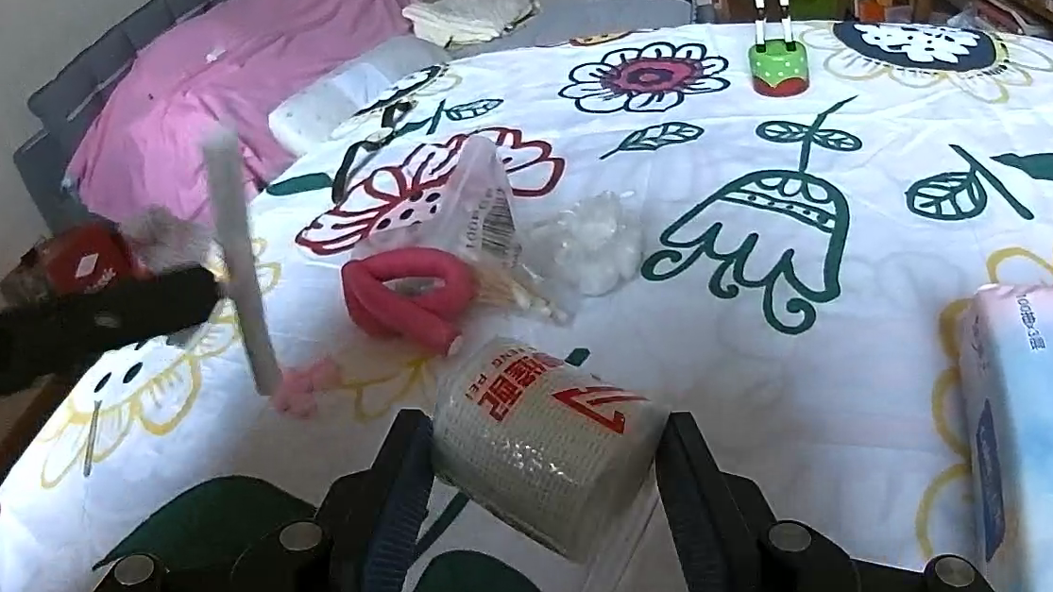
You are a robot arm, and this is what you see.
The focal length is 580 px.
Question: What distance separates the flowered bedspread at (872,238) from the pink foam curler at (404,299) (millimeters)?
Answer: The distance is about 227 millimeters.

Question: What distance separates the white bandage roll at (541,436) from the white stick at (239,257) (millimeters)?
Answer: The distance is about 111 millimeters.

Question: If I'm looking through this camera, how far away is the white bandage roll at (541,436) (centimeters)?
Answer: I'd say 10.3 centimeters.

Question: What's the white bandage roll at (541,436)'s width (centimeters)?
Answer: It's about 4.4 centimeters across.

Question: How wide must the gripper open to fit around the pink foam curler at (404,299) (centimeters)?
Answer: Maybe 4.6 centimeters.

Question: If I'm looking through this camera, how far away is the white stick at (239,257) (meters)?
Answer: I'd say 0.158 meters.

